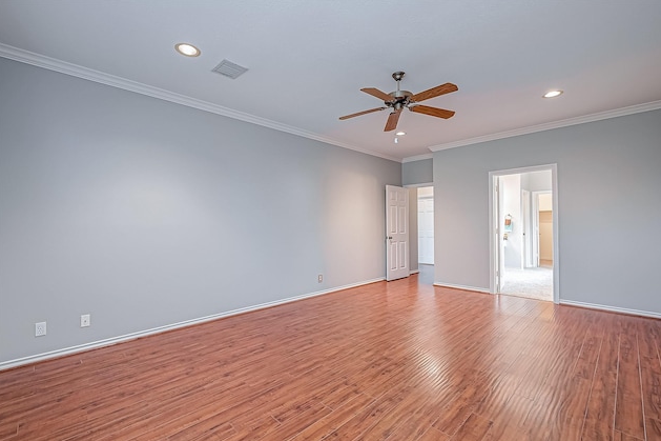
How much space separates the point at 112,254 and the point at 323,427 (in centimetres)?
279

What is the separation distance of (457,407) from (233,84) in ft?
12.0

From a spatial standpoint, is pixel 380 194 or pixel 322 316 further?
pixel 380 194

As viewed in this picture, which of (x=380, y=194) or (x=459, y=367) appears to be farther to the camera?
(x=380, y=194)

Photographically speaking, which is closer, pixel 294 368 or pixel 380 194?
pixel 294 368

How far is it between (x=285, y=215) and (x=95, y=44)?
292cm

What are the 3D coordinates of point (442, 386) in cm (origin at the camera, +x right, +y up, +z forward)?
(87, -129, 233)

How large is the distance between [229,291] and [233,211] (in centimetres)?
110

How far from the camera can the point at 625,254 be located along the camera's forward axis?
415cm

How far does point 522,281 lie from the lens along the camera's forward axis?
645 centimetres

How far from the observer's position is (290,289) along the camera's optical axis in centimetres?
484

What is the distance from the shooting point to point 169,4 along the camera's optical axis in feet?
7.06

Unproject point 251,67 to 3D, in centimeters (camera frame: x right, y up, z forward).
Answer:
(-79, 152, 302)

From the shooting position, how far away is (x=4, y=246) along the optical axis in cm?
266

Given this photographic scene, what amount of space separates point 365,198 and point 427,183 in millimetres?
1651

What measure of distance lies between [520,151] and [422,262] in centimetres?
501

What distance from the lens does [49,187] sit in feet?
9.46

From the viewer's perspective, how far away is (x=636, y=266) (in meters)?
4.08

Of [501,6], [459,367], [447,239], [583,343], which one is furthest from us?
[447,239]

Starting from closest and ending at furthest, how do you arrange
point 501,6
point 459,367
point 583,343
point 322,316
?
point 501,6 → point 459,367 → point 583,343 → point 322,316

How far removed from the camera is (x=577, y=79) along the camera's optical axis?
128 inches

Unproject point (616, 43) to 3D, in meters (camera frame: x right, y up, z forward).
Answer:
(2.47, 1.52, 2.60)

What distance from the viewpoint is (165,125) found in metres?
3.60
